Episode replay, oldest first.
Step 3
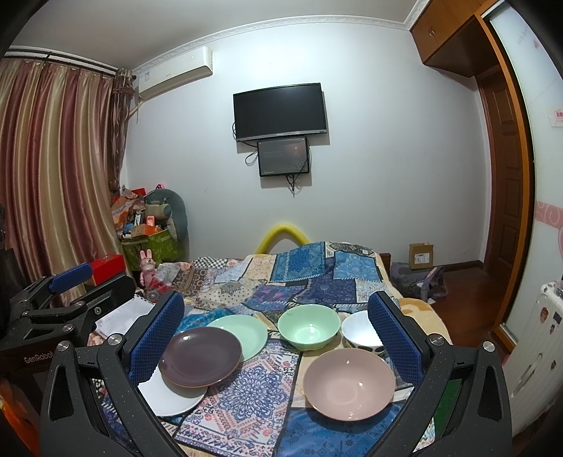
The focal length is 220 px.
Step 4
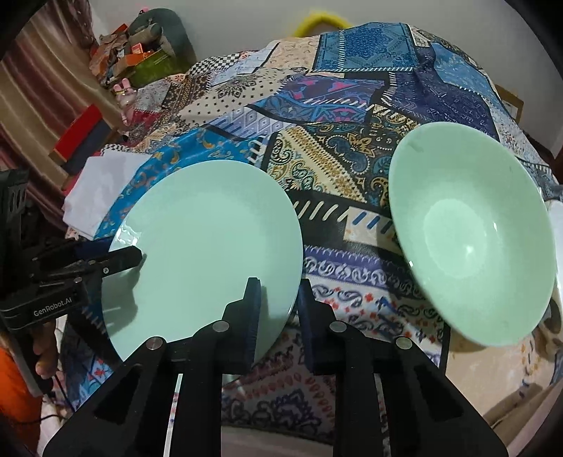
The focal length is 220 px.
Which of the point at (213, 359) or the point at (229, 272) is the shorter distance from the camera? the point at (213, 359)
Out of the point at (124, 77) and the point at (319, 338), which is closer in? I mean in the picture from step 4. the point at (319, 338)
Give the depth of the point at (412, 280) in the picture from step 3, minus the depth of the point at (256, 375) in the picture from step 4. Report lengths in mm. 1292 millimeters
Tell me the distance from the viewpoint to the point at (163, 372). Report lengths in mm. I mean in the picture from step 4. 55 millimeters
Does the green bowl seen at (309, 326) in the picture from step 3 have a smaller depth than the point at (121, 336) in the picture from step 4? no
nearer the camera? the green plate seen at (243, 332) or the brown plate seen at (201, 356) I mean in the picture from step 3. the brown plate
